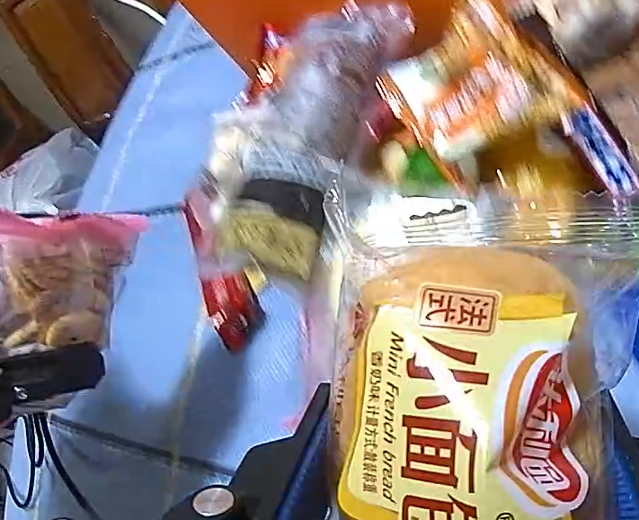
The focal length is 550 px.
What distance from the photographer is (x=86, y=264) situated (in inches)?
7.70

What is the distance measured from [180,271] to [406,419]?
294 millimetres

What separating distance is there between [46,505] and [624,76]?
0.461m

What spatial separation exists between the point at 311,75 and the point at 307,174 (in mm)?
58

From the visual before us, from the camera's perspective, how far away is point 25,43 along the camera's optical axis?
773mm

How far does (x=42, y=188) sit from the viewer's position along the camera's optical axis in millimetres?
787

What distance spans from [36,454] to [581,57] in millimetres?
451

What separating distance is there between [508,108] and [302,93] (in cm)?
10.0

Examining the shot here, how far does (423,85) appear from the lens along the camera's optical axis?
0.707 ft

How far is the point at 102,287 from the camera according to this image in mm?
202

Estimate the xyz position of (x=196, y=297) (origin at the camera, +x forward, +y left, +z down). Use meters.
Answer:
(0.339, 0.077, 0.023)

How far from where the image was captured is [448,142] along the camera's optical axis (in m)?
0.201

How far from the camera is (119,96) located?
0.805 metres

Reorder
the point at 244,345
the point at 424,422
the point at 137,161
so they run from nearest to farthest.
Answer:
the point at 424,422 → the point at 244,345 → the point at 137,161

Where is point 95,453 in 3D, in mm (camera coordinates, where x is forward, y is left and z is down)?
(343, 160, 128)

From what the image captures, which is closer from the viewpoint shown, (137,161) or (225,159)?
(225,159)

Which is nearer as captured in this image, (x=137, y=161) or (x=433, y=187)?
(x=433, y=187)

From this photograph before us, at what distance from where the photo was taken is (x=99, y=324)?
0.673 feet

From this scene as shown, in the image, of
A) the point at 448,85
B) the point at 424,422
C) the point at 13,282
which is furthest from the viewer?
the point at 448,85

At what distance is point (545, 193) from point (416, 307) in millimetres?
136

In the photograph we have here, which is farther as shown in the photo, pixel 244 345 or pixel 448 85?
pixel 244 345

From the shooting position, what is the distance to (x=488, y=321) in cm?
8.4

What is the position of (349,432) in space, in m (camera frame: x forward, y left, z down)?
(0.090, -0.004, 0.029)
